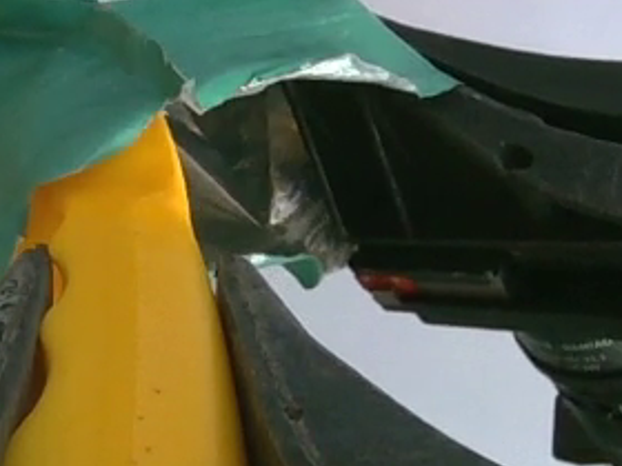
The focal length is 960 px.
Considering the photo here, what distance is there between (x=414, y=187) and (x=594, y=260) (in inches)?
1.95

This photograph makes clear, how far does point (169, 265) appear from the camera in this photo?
0.424ft

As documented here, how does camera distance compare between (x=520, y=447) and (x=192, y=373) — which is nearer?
(x=192, y=373)

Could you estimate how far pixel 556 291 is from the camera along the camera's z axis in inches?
10.62

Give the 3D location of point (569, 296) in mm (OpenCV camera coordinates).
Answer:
(66, 16, 267)

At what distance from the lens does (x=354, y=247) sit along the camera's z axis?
297 millimetres

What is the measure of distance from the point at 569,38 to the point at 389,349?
0.316 metres

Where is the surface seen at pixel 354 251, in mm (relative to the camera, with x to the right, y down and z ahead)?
(12, 5, 297)

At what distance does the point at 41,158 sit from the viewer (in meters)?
0.161

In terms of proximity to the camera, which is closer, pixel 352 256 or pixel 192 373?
pixel 192 373

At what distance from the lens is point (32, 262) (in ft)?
0.427

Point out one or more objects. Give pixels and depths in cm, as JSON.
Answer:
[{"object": "yellow scoop", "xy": [129, 416], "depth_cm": 9.5}]

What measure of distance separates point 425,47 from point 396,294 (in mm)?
74

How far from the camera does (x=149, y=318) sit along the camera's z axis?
115mm

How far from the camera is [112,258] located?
0.131m

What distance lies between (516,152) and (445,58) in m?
0.032

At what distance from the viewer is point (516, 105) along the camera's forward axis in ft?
0.867
